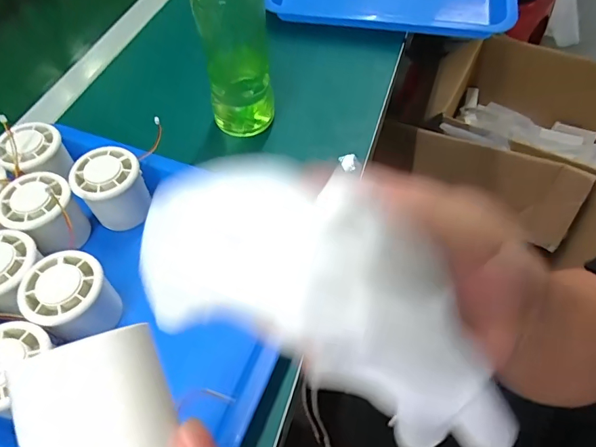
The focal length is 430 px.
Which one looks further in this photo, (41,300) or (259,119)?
(259,119)

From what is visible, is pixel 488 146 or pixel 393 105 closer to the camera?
pixel 488 146

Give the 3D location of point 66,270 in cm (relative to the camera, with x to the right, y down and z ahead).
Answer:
(-16.7, 3.4, 31.1)

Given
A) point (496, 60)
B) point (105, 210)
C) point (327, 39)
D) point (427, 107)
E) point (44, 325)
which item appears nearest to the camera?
point (44, 325)

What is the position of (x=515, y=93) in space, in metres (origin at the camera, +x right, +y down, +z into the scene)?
(0.615, -0.366, 1.216)

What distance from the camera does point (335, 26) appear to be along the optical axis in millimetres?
559

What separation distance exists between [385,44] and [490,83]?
0.767 metres

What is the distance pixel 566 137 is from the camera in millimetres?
1166

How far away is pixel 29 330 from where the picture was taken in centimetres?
28.8

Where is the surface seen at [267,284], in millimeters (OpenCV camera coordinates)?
(-9, 18, 123)

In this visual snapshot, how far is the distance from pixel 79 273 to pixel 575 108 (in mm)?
1379

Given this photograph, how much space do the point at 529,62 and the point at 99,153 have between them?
1.136m

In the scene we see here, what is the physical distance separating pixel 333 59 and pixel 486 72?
814 millimetres

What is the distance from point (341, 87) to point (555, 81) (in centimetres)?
94.8

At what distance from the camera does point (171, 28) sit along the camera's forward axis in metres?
0.506

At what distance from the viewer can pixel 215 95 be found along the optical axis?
436 mm

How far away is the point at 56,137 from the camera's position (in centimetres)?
39.3

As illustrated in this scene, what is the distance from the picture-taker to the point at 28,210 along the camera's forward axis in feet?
1.124

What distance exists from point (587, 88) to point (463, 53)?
337mm

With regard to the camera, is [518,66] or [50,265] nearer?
[50,265]

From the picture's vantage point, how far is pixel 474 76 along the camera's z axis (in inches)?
46.26

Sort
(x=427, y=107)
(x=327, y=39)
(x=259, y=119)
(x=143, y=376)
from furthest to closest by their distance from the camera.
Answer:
(x=427, y=107) > (x=327, y=39) > (x=259, y=119) > (x=143, y=376)

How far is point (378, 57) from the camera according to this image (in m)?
0.544
